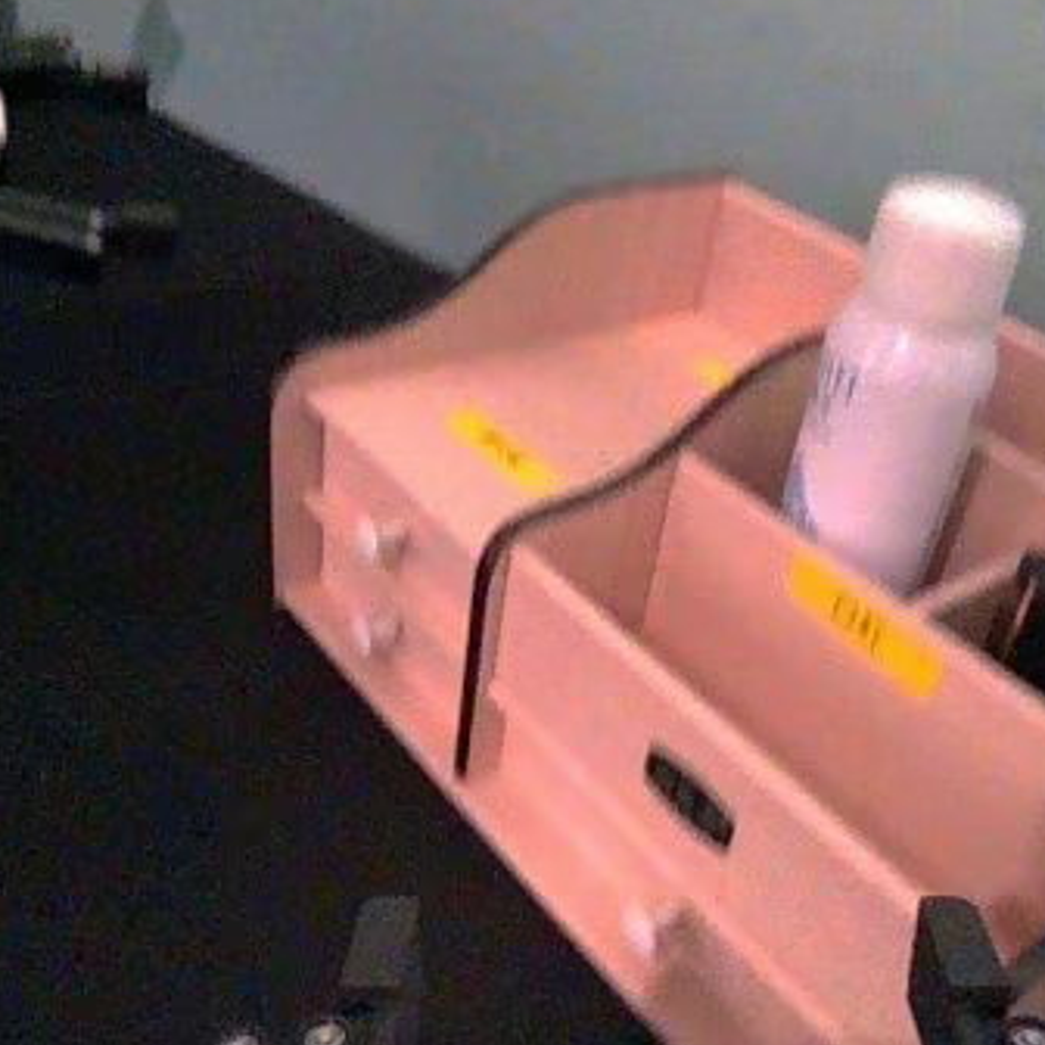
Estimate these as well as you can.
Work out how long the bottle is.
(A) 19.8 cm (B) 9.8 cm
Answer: B
